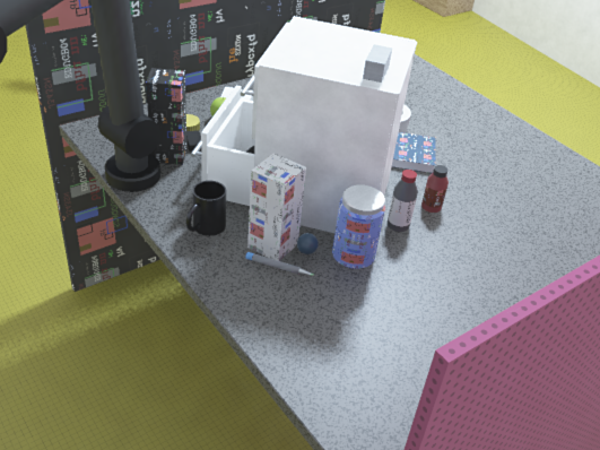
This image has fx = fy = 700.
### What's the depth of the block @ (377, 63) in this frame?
1.24 m from the camera.

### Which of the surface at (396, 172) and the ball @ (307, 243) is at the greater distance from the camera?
the surface at (396, 172)

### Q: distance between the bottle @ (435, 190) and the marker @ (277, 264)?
That's roughly 0.40 m.

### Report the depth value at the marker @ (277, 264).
It's roughly 1.36 m from the lens.

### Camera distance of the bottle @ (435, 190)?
1.51 m or so.

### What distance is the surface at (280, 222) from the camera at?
It's about 1.32 m away.

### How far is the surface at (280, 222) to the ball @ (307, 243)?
Roughly 0.09 m.

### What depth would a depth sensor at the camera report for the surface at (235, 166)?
About 1.45 m from the camera.

